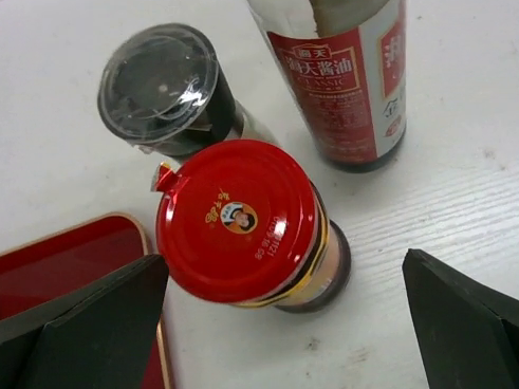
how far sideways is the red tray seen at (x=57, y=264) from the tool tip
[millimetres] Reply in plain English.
Compared with the fingertips, the red tray seen at (x=57, y=264) sits off to the side by 186 mm left.
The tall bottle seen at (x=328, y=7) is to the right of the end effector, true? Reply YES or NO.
YES.
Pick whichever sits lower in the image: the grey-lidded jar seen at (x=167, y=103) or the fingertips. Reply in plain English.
In the image, the fingertips appear lower than the grey-lidded jar seen at (x=167, y=103).
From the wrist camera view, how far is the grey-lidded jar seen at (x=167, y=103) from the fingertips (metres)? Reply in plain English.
The grey-lidded jar seen at (x=167, y=103) sits 0.092 m from the gripper's fingertips.
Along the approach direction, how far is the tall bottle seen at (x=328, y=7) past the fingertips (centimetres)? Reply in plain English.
The remaining forward travel before the fingers are even with the tall bottle seen at (x=328, y=7) is 6.2 cm.
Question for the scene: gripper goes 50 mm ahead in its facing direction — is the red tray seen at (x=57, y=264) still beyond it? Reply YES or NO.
YES.
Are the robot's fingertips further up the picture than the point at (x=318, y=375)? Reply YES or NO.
YES.
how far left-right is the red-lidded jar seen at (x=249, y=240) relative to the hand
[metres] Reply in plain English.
The off-center distance of the red-lidded jar seen at (x=249, y=240) from the gripper centerline is 0.013 m left.
